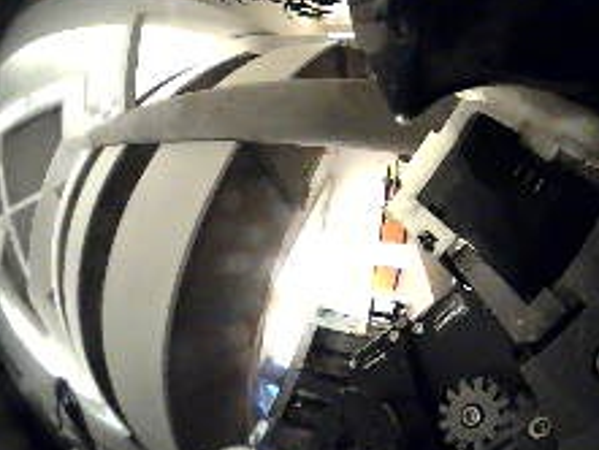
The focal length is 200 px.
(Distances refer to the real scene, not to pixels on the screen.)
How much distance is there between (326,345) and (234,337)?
1965mm

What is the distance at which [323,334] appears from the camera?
12.789 feet

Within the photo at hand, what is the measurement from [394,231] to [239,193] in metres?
4.40

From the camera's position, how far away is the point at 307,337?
3791mm

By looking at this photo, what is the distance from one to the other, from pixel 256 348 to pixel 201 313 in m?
1.70

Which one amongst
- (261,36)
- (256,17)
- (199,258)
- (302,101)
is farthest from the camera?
(261,36)

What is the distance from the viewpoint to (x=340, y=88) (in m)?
1.34

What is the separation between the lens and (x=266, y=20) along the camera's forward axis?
3.32 m

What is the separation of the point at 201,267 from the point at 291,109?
5.331 ft

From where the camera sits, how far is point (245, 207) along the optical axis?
89.57 inches

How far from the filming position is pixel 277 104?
5.287 feet

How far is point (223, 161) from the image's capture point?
192.0 centimetres

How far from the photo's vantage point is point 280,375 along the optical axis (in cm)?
372.6

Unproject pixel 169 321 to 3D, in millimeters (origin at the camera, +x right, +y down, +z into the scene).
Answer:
(-1133, 837, 1575)

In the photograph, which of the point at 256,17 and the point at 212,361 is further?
the point at 256,17

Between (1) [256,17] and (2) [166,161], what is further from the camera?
(1) [256,17]

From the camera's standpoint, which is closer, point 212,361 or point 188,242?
point 188,242

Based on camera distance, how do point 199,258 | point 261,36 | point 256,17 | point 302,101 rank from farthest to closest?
point 261,36 > point 256,17 > point 199,258 > point 302,101

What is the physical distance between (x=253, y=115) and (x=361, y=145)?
103.7 cm

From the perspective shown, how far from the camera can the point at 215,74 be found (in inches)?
145.55

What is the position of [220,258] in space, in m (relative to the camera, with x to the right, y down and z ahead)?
(-0.813, 0.357, 2.118)

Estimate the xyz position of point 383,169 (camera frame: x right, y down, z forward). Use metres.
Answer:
(2.397, -1.585, 5.460)

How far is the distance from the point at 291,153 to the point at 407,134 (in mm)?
1664
